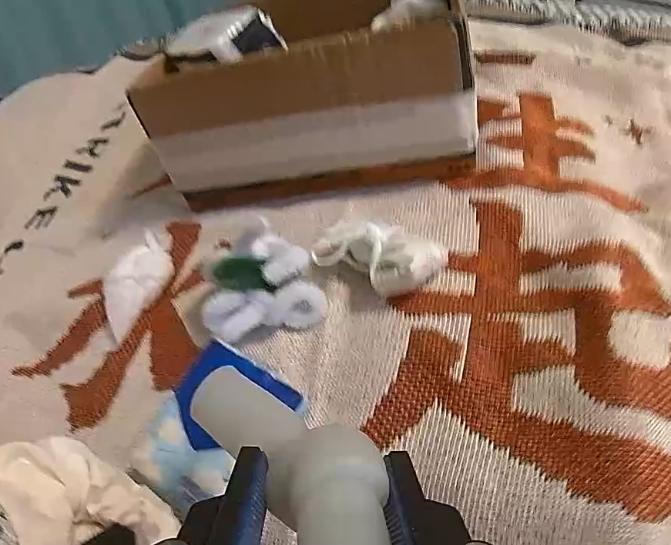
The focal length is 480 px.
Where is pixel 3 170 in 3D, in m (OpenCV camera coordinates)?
(-0.394, -0.138, 0.461)

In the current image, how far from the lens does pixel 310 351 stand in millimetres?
221

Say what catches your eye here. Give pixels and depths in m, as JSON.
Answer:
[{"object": "pale grey rolled sock", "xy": [332, 493], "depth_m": 0.091}, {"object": "cardboard box", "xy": [316, 84], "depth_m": 0.259}]

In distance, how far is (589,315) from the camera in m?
0.186

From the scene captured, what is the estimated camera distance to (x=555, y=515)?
139 mm

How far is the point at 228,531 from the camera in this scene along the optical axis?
74mm

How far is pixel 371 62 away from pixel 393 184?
8.5 centimetres

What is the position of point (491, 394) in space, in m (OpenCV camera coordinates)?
(0.064, 0.048, 0.181)

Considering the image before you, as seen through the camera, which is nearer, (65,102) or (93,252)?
(93,252)

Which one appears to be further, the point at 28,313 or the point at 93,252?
the point at 93,252

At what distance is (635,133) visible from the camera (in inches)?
12.51

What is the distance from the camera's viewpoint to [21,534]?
112 millimetres

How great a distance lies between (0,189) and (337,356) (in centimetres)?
47.4

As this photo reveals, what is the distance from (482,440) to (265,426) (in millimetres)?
95

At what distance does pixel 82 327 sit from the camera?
0.280m

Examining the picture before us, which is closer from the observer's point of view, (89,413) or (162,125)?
(89,413)

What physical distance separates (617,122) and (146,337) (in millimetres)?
391

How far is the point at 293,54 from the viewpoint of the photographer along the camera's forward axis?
0.247 metres
